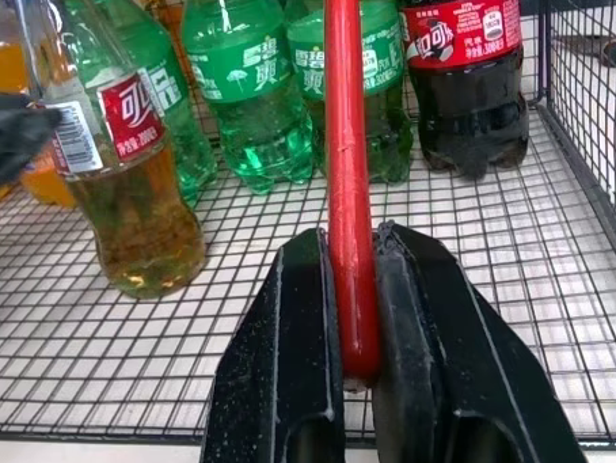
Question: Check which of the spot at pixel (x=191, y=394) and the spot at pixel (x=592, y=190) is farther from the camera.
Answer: The more distant is the spot at pixel (x=592, y=190).

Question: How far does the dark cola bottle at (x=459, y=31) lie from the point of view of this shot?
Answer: Roughly 270 millimeters.

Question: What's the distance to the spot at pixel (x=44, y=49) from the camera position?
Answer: It's about 229 millimeters away.

